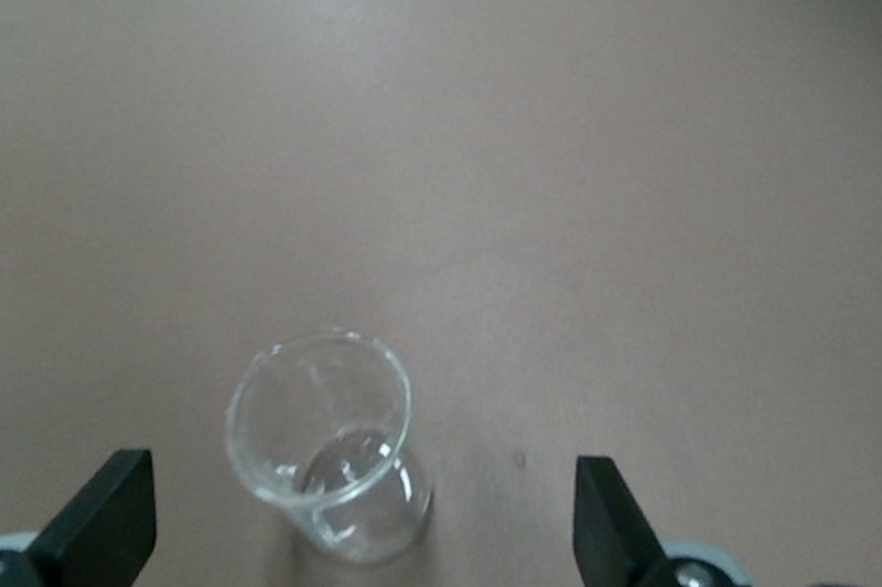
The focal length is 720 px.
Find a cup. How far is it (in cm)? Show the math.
Position in the image: (315, 437)
Opposite edges: (301, 337), (348, 560)
Size in pixels = √((348 − 301)² + (560 − 337)²) = 228 px
Real size ≈ 7.8 cm
Distance from the camera = focal length × real size / size in pixels = 720 × 7.8 / 228 = 24.6 cm
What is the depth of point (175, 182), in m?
0.326
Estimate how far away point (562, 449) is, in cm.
22.4
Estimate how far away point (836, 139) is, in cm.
29.0
